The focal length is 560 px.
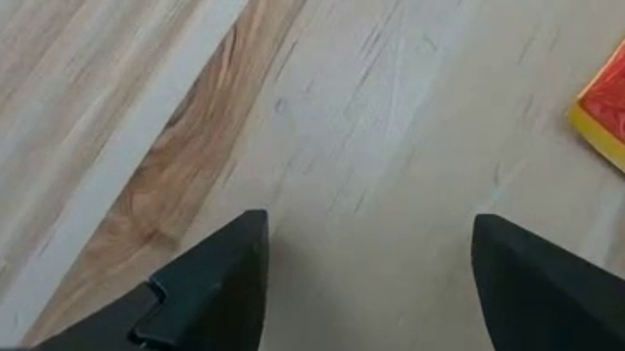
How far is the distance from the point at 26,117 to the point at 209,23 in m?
0.041

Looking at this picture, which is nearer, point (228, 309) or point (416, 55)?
point (228, 309)

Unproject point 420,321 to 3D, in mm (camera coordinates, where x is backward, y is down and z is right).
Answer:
(-111, 29, 22)

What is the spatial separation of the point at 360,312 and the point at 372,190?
0.080ft

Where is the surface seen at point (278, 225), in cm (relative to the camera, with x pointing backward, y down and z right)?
(-11.2, 1.0, -0.7)

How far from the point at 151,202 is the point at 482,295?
0.214ft

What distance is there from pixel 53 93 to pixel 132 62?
0.054 feet

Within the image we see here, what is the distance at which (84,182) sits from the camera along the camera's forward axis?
0.360 feet

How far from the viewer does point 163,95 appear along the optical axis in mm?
114

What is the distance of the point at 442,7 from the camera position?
12.3cm

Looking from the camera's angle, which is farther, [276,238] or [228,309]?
[276,238]

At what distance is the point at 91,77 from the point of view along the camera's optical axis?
113mm

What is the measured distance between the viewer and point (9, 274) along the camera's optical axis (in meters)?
0.106

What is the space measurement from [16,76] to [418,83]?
83 millimetres

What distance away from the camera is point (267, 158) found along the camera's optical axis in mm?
114

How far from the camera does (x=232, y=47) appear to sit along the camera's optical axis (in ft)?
0.384

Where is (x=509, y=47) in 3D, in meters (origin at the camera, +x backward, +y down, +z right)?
(-0.123, -0.029, 0.045)

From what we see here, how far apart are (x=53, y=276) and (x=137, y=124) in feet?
0.108

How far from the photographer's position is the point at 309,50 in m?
0.118

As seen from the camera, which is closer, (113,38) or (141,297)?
(141,297)

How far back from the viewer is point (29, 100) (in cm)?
11.1
